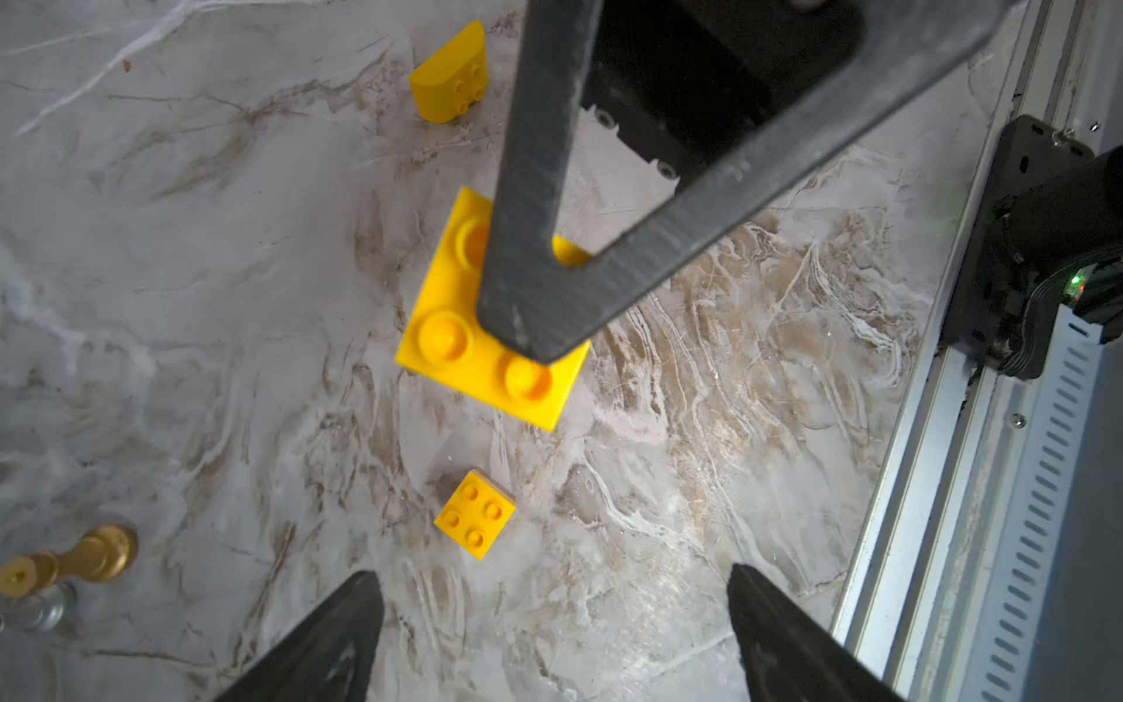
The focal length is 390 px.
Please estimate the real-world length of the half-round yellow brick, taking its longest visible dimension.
2.4 inches.
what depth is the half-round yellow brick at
10.4 inches.
